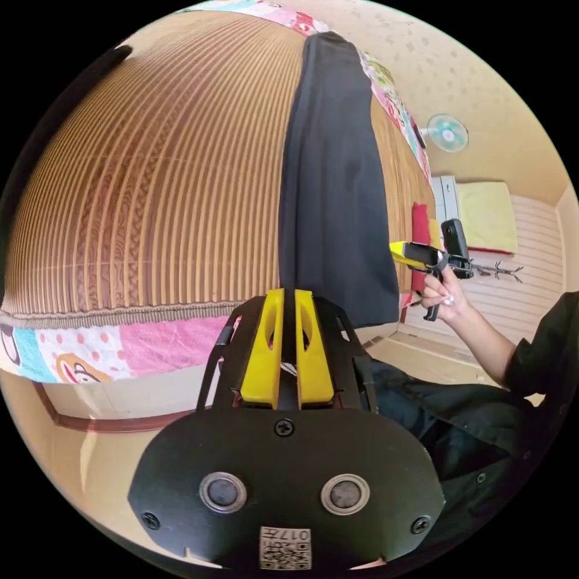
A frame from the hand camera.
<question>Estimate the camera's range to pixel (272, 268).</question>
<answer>21.5 centimetres</answer>
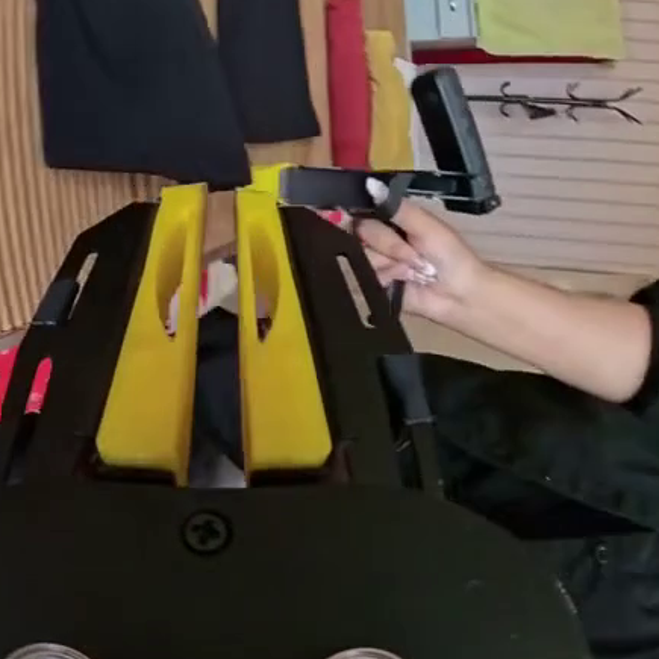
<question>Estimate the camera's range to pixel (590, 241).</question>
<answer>307.1 centimetres</answer>
